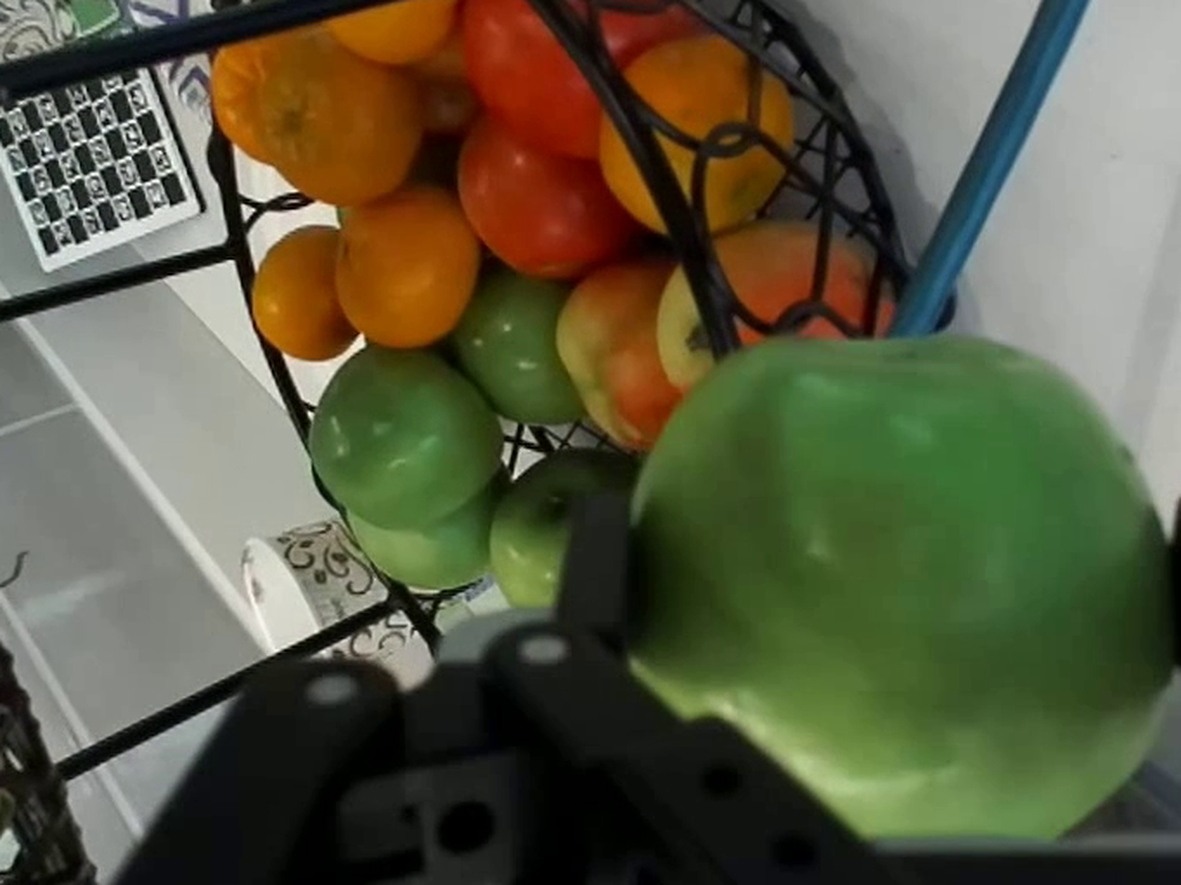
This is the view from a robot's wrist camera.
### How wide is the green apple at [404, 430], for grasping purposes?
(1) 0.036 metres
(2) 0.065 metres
2

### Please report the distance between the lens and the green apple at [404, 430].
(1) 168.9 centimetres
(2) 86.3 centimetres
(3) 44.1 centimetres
3

